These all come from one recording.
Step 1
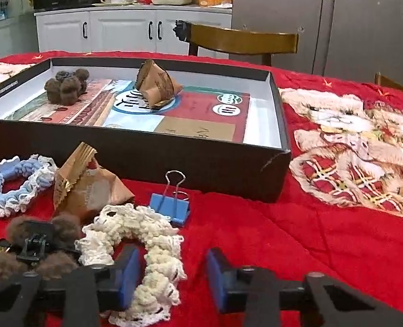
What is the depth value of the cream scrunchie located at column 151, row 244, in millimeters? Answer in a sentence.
Seen from the camera, the cream scrunchie located at column 151, row 244 lies at a depth of 163 millimetres.
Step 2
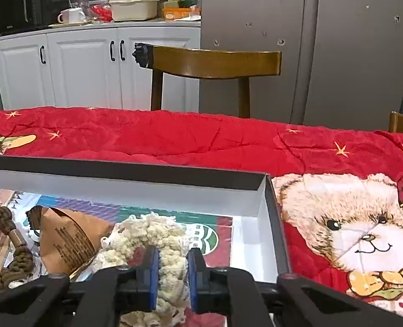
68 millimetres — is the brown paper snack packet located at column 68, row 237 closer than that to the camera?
No.
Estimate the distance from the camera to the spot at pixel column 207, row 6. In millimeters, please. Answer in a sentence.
From where the picture was taken, the spot at pixel column 207, row 6 is about 1083 millimetres away.
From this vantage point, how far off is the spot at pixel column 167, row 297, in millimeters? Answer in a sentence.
From where the picture was taken, the spot at pixel column 167, row 297 is about 125 millimetres away.
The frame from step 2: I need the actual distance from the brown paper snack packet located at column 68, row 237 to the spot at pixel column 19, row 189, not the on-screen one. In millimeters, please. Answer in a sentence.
Measured point to point, the brown paper snack packet located at column 68, row 237 and the spot at pixel column 19, row 189 are 116 millimetres apart.
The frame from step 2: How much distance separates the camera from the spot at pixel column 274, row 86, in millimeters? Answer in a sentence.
The range from the camera to the spot at pixel column 274, row 86 is 1219 millimetres.
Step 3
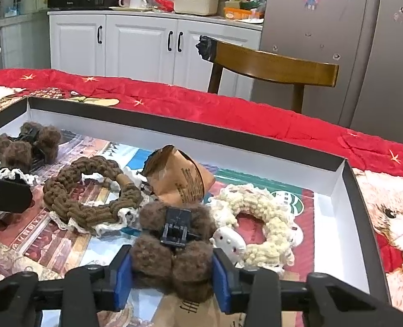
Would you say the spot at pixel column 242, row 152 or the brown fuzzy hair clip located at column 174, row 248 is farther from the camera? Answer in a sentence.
Of the pair the spot at pixel column 242, row 152 and the brown fuzzy hair clip located at column 174, row 248, the one farther out is the spot at pixel column 242, row 152.
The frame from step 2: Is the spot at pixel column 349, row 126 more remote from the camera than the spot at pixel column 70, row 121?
Yes.
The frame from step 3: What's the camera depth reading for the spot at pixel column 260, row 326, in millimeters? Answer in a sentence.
The spot at pixel column 260, row 326 is at a depth of 63 millimetres.
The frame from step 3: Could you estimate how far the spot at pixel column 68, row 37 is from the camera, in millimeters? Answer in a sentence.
The scene depth at the spot at pixel column 68, row 37 is 1730 millimetres.
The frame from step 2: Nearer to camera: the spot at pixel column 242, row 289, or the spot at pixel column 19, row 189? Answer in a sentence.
Depth-wise, of the spot at pixel column 242, row 289 and the spot at pixel column 19, row 189, the nearer is the spot at pixel column 242, row 289.
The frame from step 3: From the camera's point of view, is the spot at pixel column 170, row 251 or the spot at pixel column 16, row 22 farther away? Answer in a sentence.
Out of the spot at pixel column 16, row 22 and the spot at pixel column 170, row 251, the one further from the camera is the spot at pixel column 16, row 22.
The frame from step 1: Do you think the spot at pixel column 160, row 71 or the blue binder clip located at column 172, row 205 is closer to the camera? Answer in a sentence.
Of the spot at pixel column 160, row 71 and the blue binder clip located at column 172, row 205, the shallower in depth is the blue binder clip located at column 172, row 205.
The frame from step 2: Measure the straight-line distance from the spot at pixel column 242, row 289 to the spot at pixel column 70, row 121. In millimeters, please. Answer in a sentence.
The spot at pixel column 242, row 289 and the spot at pixel column 70, row 121 are 375 millimetres apart.
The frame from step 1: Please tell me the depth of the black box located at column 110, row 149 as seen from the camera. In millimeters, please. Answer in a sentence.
The range from the camera to the black box located at column 110, row 149 is 216 millimetres.
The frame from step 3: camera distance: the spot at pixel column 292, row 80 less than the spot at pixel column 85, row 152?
No.
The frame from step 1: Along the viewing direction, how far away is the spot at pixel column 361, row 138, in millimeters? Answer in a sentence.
Relative to the camera, the spot at pixel column 361, row 138 sits at a depth of 295 millimetres.
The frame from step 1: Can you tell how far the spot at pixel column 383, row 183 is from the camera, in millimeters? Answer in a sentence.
Along the camera's viewing axis, the spot at pixel column 383, row 183 is 248 millimetres out.
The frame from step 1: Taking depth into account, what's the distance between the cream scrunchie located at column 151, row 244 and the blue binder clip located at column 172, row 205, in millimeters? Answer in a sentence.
distance from the cream scrunchie located at column 151, row 244 to the blue binder clip located at column 172, row 205 is roughly 39 millimetres
